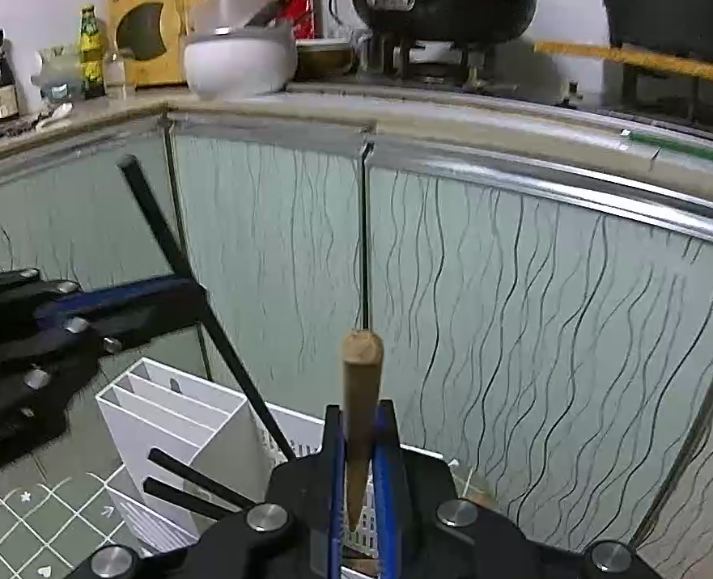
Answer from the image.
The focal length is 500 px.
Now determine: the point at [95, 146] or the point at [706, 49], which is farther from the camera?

Probably the point at [95, 146].

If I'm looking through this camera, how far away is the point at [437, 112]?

Roughly 52.1 cm from the viewpoint.

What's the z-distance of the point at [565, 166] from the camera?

43.3 cm.

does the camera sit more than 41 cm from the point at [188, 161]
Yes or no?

Yes

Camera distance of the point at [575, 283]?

About 47.0 cm.

